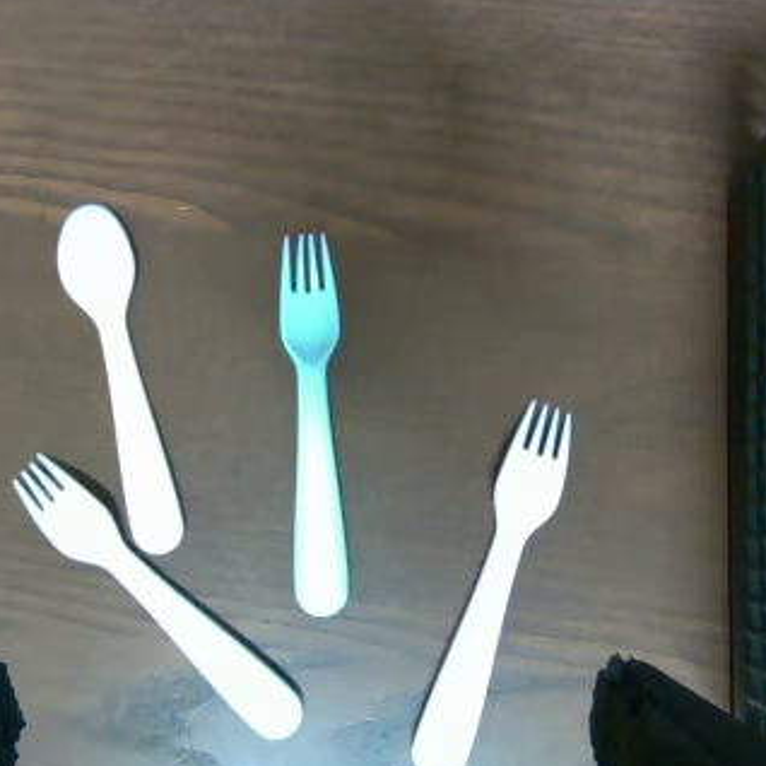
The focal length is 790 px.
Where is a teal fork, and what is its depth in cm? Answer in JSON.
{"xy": [314, 425], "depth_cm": 33.6}
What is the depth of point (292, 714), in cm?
32.3
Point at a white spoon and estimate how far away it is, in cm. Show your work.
Location: (121, 374)
Edges: (86, 205), (149, 551)
Span in the image = sqrt((149 - 86)^2 + (551 - 205)^2) = 352 px
True span: about 15.8 cm
Depth = focal length * true span / span in the image = 790 * 15.8 / 352 = 35.5 cm
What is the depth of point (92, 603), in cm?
33.6
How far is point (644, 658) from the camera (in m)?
0.317
